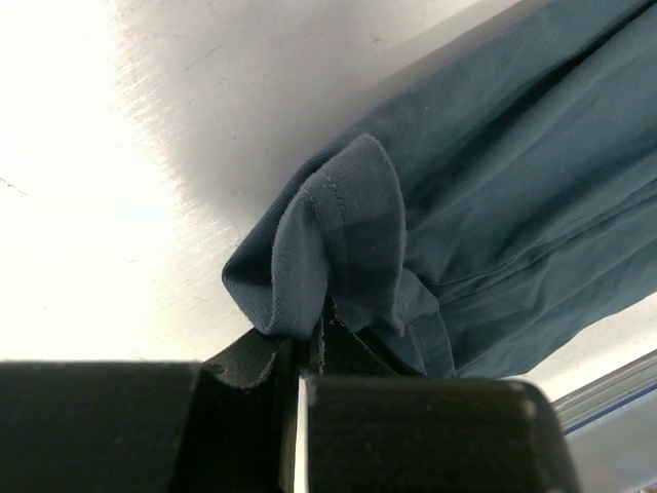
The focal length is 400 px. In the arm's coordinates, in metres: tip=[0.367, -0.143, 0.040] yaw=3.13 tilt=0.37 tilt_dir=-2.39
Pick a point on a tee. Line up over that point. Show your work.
Tee: pixel (493, 185)
Spot straight below the gripper: (294, 248)
Offset right in the image ≈ 0.087 m
Offset up in the image ≈ 0.023 m
Image right, in the arm's axes = (cos(yaw), sin(yaw)) = (cos(3.13), sin(3.13)) = (-1.000, 0.012)
Image up, in the arm's axes = (-sin(yaw), cos(yaw)) = (-0.012, -1.000)
Move = offset right × image right + offset up × image up = 0.087 × (-1.000, 0.012) + 0.023 × (-0.012, -1.000) = (-0.087, -0.022) m
New position = tip + move = (0.367, -0.143) + (-0.087, -0.022) = (0.280, -0.165) m
Length of the move = √((-0.087)² + (-0.022)²) = 0.090 m
Lined up before moving (within 0.02 m)? 0.090 ≥ 0.02, so no
